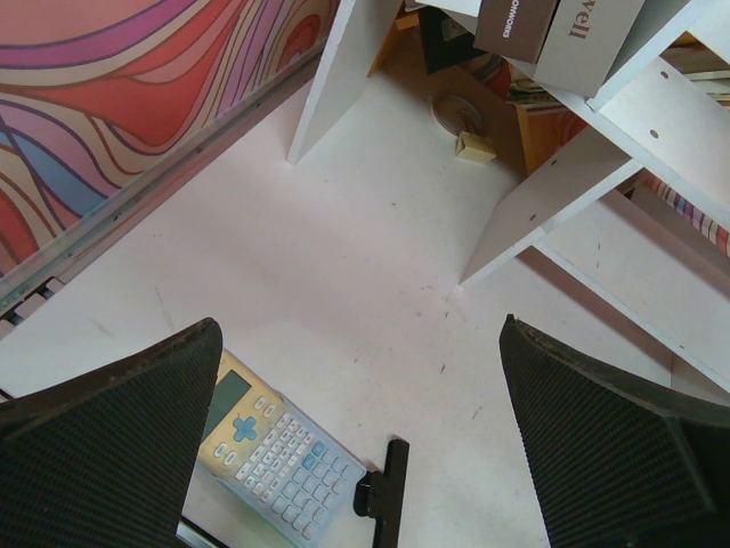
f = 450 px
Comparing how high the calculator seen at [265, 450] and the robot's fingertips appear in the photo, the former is lower.
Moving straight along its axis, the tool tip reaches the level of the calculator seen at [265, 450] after 3.9 cm.
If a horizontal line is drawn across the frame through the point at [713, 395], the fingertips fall above it.
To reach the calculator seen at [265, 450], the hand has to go left.
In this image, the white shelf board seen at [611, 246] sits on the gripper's right.
